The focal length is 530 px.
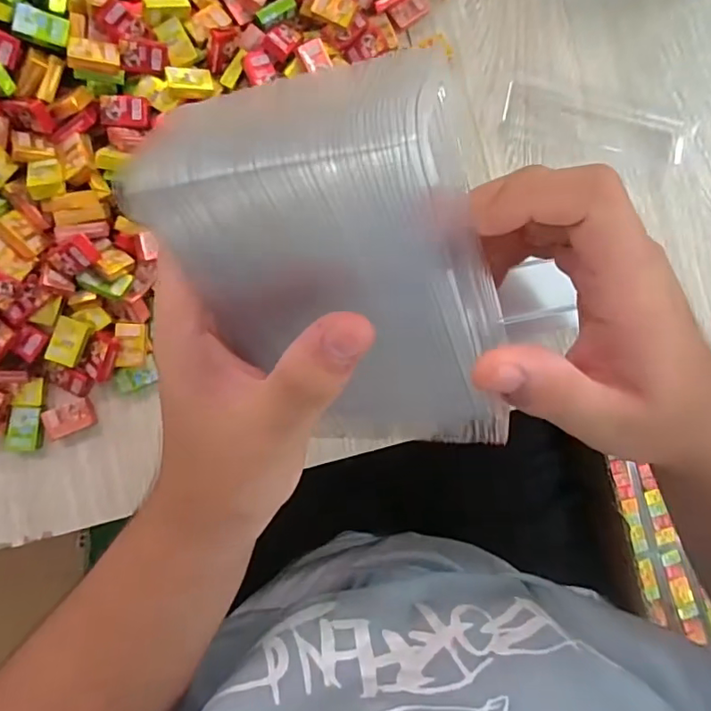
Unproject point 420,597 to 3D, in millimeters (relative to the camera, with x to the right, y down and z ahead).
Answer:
(41, 146, 348)

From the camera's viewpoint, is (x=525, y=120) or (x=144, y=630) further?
(x=525, y=120)

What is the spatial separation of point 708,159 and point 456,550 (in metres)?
0.351

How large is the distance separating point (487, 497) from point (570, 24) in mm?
407

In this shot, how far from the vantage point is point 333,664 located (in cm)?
30.5

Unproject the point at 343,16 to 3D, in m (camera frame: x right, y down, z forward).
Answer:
(-0.007, -0.210, 0.300)

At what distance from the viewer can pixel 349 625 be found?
12.88 inches

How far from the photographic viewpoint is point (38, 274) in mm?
299

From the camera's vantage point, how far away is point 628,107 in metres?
0.341

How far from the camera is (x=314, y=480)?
51.0 cm

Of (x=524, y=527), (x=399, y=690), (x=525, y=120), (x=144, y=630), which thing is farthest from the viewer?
(x=524, y=527)

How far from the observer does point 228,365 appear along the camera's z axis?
19.0 centimetres

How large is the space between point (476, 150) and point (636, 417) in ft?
0.741

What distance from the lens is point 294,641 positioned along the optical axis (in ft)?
1.028

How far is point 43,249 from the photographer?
0.969ft

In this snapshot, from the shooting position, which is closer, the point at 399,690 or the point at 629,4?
the point at 399,690

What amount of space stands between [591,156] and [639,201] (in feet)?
0.148

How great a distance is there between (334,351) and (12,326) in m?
0.232

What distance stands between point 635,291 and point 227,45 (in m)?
0.277

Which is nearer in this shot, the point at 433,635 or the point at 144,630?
the point at 144,630

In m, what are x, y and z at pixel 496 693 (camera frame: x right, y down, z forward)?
(0.069, 0.159, 0.275)

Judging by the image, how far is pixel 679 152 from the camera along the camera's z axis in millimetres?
346

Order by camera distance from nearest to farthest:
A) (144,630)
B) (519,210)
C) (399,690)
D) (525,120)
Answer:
(519,210)
(144,630)
(399,690)
(525,120)
